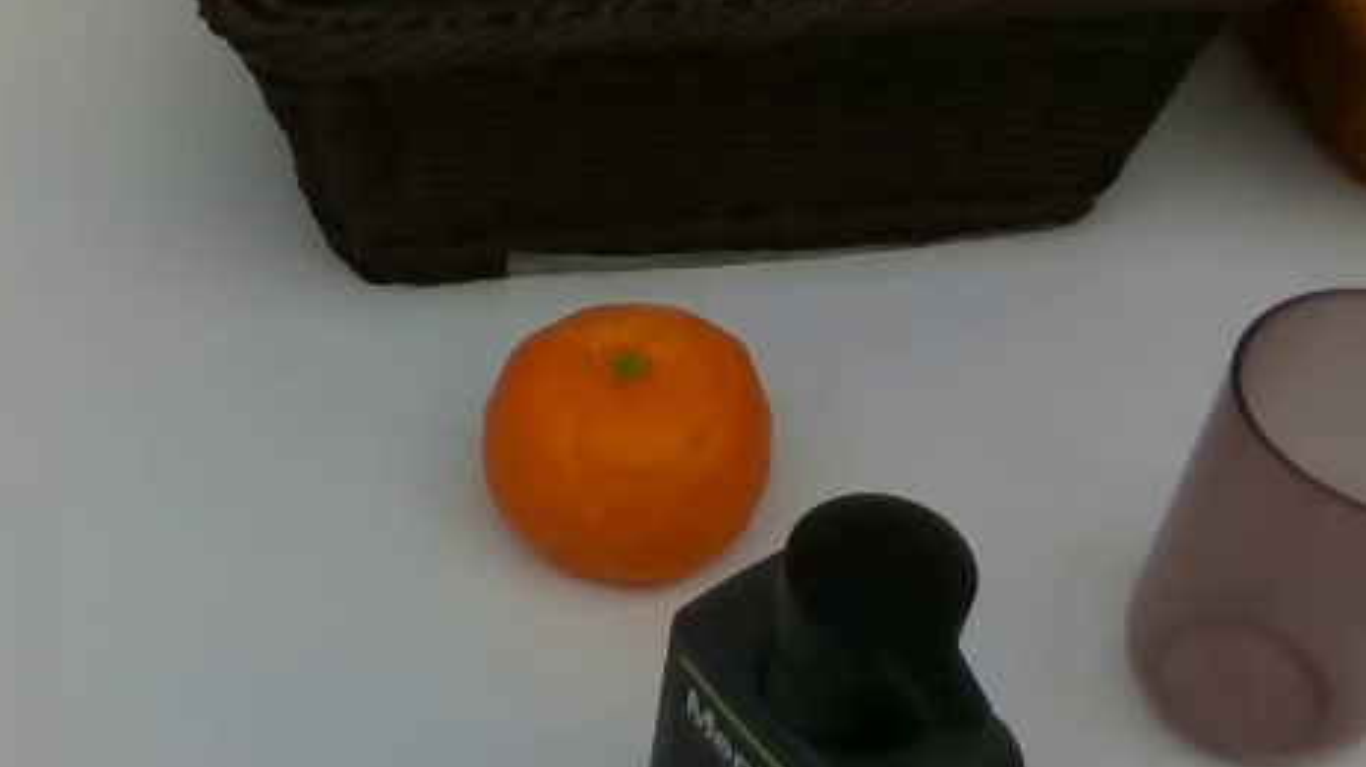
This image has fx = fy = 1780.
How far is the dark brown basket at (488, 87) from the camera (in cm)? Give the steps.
Real size ≈ 25.0 cm
Edge pixels: (267, 100), (1163, 100)
Size in the image = 1163 - 267 = 896 px
Depth = focal length × real size / size in the image = 1780 × 25.0 / 896 = 49.7 cm
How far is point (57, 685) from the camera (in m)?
0.446
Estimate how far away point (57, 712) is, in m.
0.441
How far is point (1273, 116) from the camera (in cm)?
58.8
